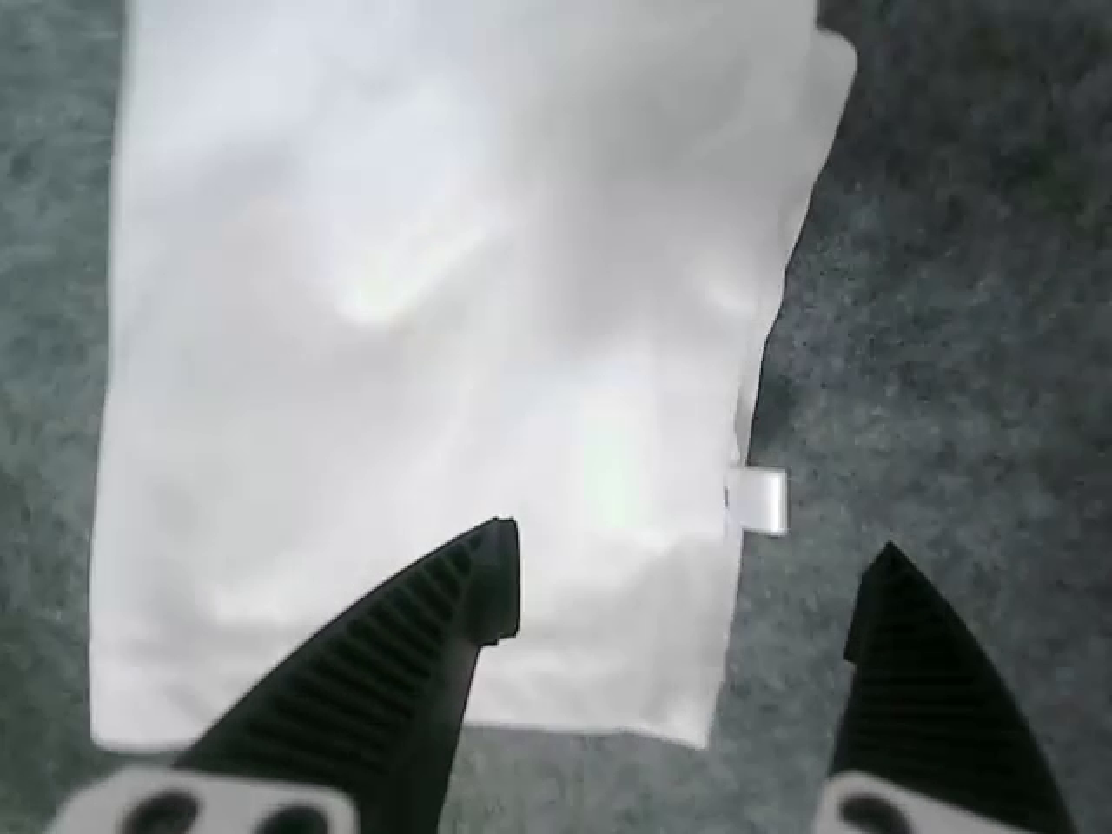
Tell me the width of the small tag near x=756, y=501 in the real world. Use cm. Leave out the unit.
1.4
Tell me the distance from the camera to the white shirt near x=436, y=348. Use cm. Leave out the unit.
18.4
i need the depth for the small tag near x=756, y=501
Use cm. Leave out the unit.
18.7
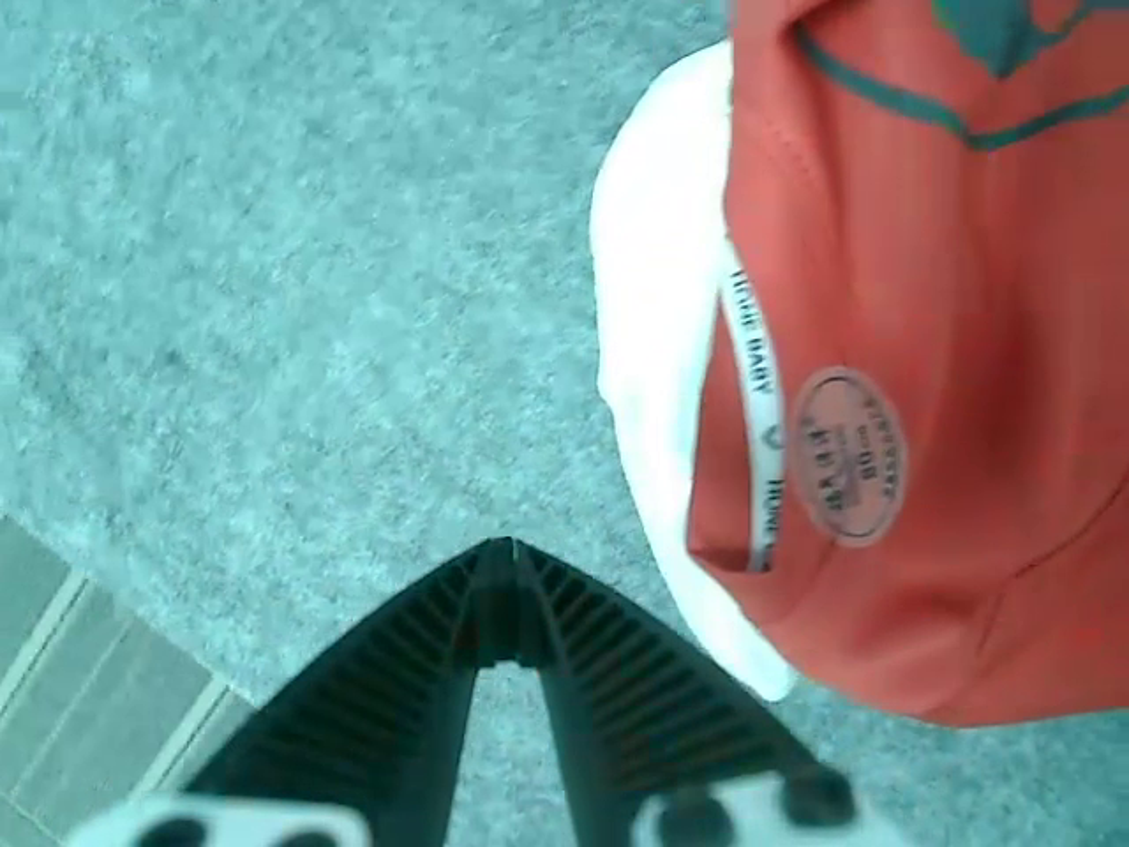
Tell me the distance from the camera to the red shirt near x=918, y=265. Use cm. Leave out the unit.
16.4
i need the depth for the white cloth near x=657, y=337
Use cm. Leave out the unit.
19.5
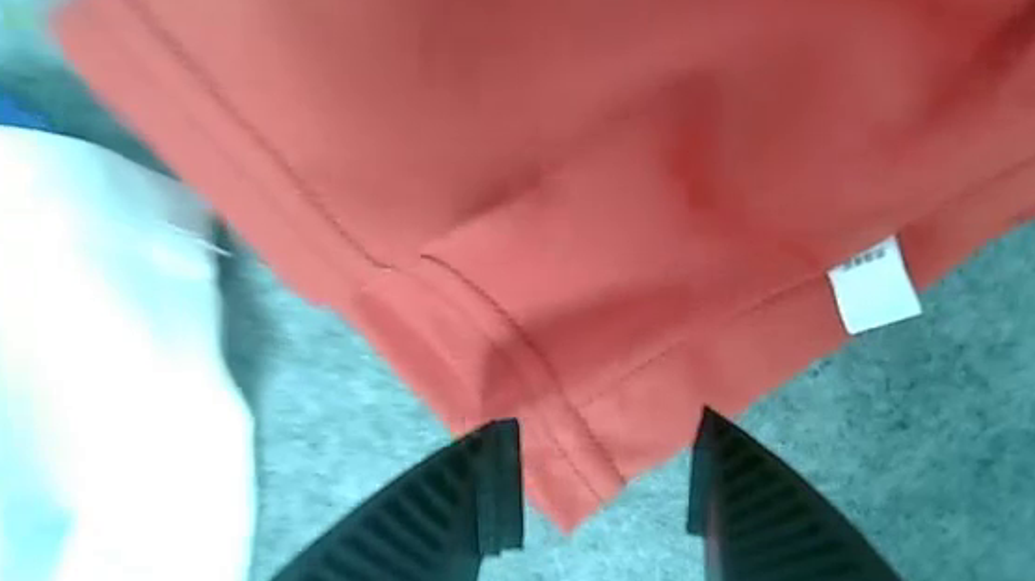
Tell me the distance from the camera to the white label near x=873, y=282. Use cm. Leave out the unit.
17.7
